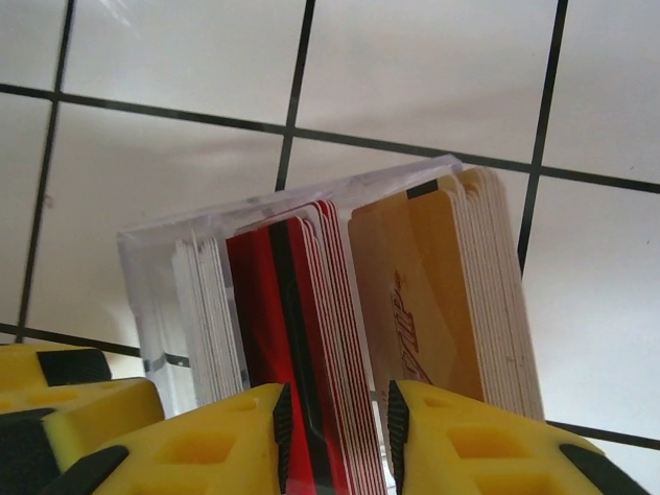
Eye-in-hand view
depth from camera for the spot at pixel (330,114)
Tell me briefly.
The spot at pixel (330,114) sits about 167 mm away.
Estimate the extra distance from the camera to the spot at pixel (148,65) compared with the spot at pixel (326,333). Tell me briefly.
66 mm more distance.
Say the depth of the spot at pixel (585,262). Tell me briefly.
About 162 mm.
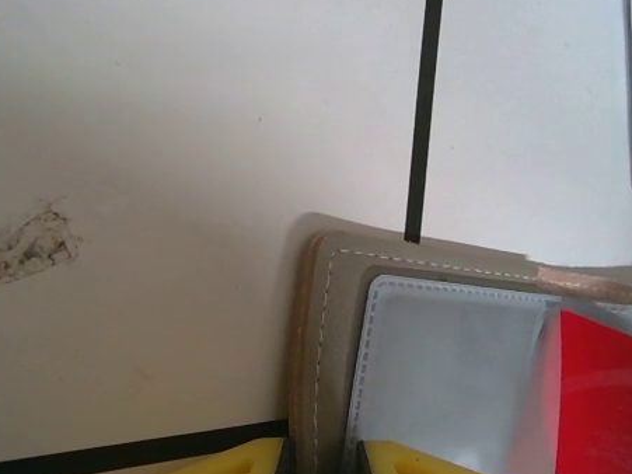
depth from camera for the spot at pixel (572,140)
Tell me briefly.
The spot at pixel (572,140) sits about 126 mm away.
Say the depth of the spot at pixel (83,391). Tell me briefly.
About 76 mm.
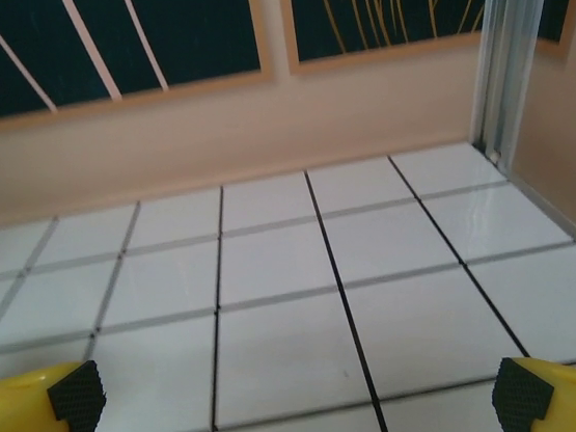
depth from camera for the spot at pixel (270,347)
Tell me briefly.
The spot at pixel (270,347) sits about 289 mm away.
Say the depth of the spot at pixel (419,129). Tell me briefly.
About 515 mm.
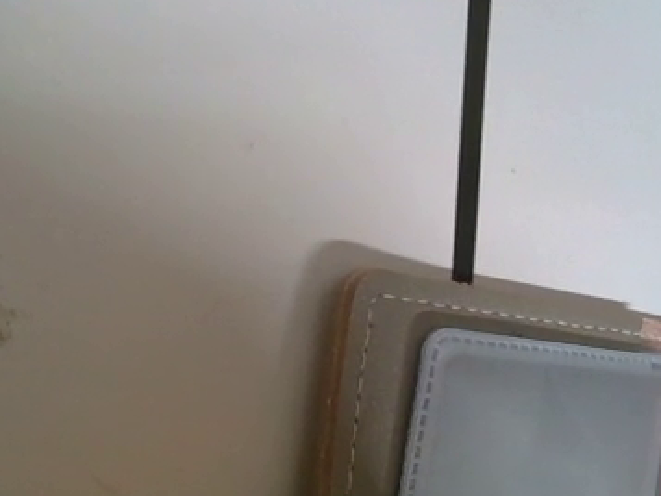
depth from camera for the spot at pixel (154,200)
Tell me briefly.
The spot at pixel (154,200) sits about 82 mm away.
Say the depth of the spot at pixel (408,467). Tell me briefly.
About 92 mm.
